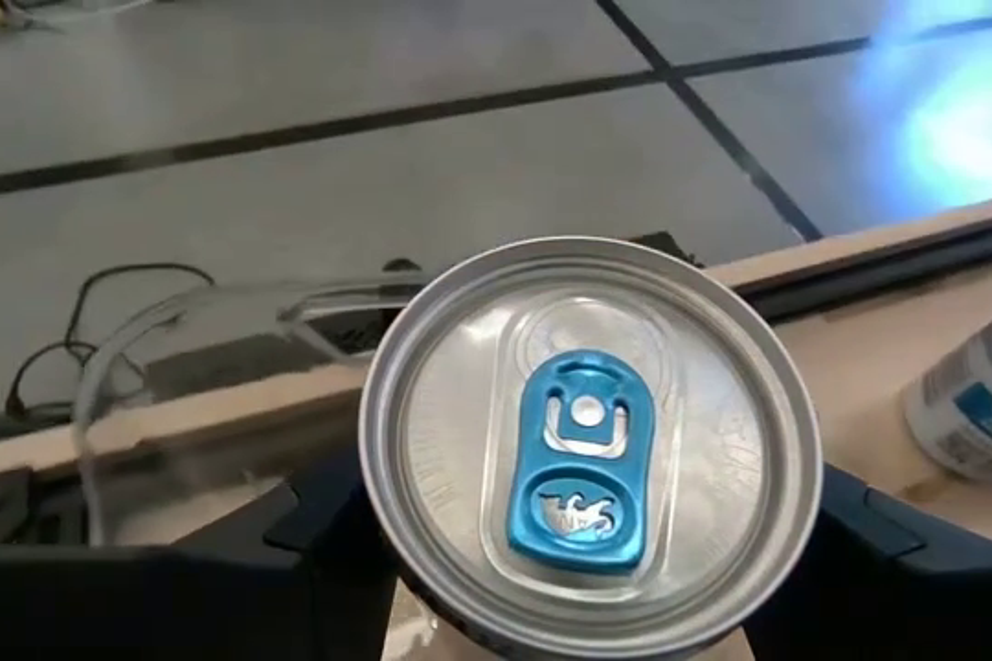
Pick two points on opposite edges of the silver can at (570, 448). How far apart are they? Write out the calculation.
Real size ≈ 5.8 cm
Edges: (360, 448), (820, 448)
Size in the image = 820 - 360 = 460 px
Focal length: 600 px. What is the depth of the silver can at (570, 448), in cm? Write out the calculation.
Depth = focal length × real size / size in the image = 600 × 5.8 / 460 = 7.6 cm
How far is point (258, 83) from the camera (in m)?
1.701
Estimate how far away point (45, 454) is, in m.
0.215
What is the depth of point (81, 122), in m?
1.546
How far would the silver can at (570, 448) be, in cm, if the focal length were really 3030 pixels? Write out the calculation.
Depth = focal length × real size / size in the image = 3030 × 5.8 / 460 = 38.2 cm
